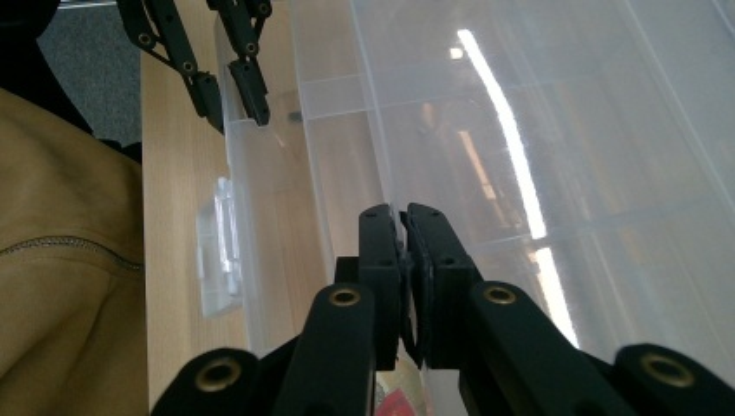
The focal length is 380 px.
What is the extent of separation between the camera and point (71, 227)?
0.248 meters

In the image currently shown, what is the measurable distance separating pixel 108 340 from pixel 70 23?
4.252 ft

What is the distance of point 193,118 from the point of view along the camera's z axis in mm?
321

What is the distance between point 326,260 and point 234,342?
0.085 m

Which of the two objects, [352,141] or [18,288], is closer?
[18,288]

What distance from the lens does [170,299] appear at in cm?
27.1

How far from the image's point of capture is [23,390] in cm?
20.8

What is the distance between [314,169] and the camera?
0.309 metres

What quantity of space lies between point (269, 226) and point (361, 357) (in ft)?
0.815

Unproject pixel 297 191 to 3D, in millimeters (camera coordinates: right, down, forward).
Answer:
(-56, -13, 303)

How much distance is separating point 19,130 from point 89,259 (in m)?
0.113

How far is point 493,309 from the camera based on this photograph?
0.065 meters

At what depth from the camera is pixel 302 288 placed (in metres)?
0.276

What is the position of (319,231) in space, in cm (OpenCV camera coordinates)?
(-3.6, 1.8, 29.1)

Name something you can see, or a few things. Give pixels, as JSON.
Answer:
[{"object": "inner tray", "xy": [382, 184]}]

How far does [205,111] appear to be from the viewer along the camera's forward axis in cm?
21.6

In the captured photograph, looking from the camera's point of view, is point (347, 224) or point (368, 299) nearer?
point (368, 299)

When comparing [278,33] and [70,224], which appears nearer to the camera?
[70,224]
